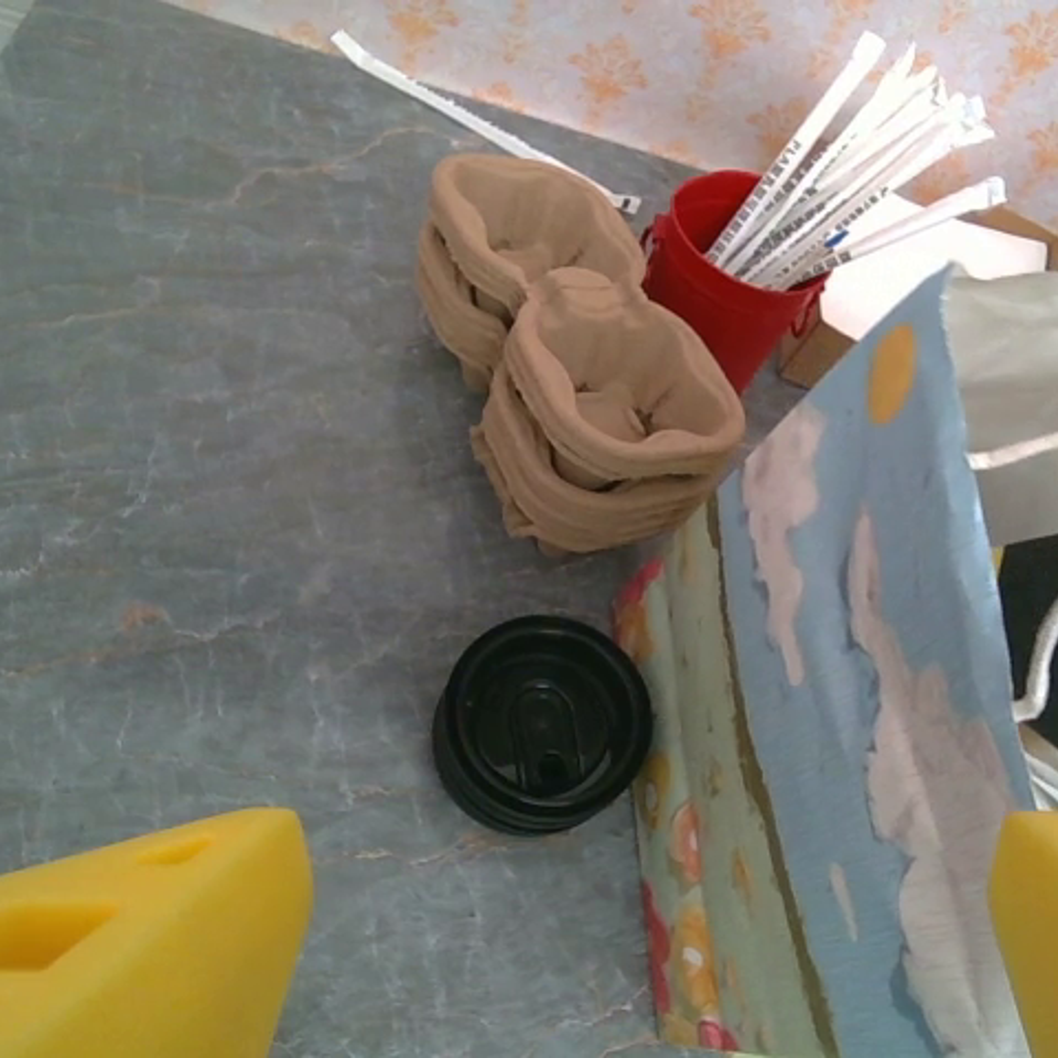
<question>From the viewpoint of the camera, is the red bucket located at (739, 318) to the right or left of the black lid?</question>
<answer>right</answer>
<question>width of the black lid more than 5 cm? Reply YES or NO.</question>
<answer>YES</answer>
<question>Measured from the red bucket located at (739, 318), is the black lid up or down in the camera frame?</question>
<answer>down</answer>
